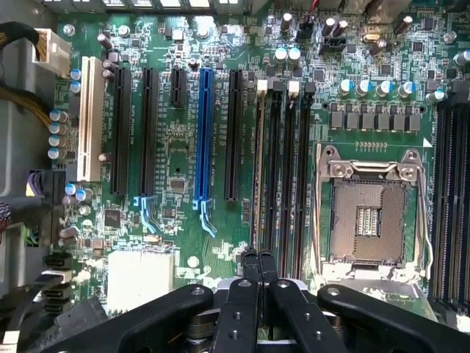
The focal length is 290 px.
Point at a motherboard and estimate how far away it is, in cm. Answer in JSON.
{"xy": [176, 154], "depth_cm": 21.0}
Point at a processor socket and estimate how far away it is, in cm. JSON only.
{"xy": [367, 214], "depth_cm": 20.0}
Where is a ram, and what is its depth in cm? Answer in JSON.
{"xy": [257, 170], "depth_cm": 20.4}
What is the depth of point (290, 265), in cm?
20.2
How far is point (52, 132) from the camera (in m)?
0.206
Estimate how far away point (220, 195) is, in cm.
20.8
